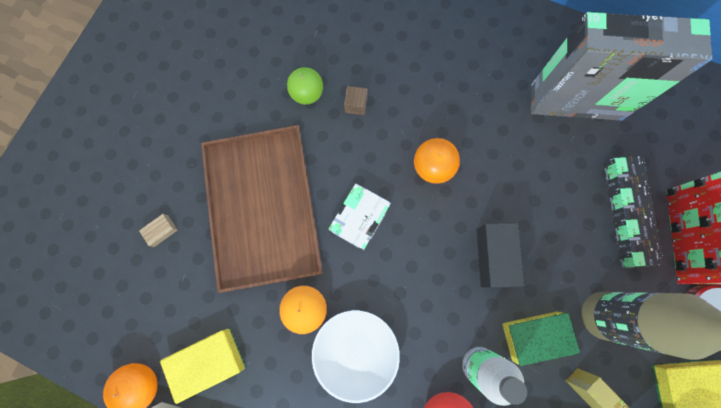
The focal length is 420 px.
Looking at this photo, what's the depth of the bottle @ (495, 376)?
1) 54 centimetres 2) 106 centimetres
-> 1) 54 centimetres
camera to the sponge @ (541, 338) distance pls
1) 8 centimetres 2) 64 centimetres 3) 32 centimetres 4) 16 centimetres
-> 2) 64 centimetres
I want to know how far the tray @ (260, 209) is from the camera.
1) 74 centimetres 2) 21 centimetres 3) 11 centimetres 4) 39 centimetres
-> 1) 74 centimetres
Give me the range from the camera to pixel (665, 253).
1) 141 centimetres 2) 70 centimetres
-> 2) 70 centimetres
